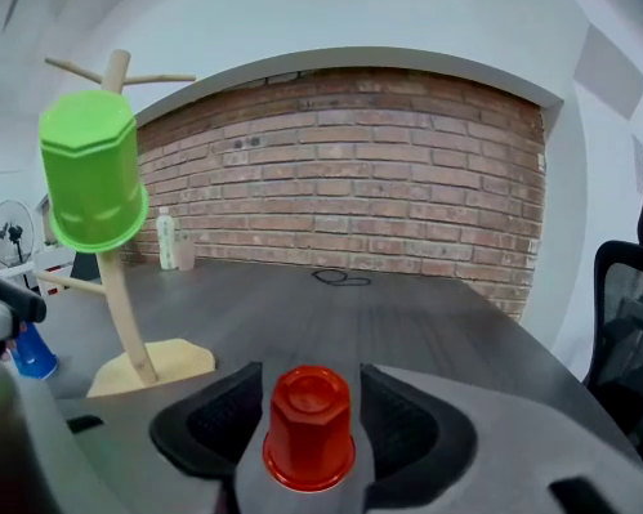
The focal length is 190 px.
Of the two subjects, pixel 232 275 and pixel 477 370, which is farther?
pixel 232 275

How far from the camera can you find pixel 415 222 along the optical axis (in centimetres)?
59.2

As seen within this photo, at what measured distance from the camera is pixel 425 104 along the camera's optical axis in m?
0.508

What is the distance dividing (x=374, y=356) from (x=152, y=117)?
48.26 inches

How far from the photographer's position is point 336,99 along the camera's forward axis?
554 mm

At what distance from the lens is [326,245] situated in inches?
25.85

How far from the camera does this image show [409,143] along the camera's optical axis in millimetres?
548

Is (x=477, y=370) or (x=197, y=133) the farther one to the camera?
(x=197, y=133)

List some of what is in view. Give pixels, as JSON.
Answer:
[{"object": "red cup", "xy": [311, 430]}]

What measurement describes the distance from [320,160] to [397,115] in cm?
29.3

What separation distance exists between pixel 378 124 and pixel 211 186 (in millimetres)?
647

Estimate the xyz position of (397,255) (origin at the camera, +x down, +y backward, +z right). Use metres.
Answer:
(-0.006, -0.623, 0.251)

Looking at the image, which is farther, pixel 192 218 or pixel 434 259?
pixel 192 218

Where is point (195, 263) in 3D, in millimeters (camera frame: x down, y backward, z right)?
(20, -669, -493)

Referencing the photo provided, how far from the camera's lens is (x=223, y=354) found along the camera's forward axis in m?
0.222

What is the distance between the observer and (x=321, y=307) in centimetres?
38.6

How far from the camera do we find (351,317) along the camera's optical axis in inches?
13.71

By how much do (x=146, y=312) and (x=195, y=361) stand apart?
22.7 centimetres
